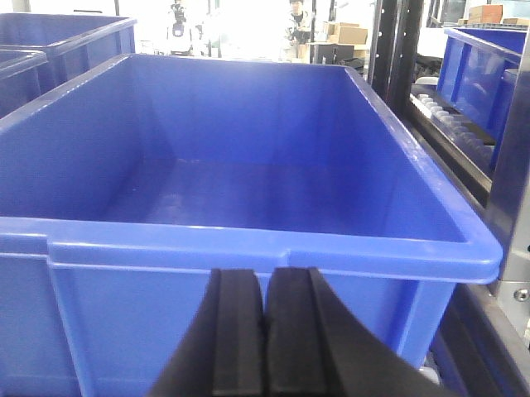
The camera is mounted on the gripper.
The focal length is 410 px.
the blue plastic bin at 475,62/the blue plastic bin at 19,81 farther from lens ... the blue plastic bin at 475,62
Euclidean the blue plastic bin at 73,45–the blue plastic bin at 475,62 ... 817 millimeters
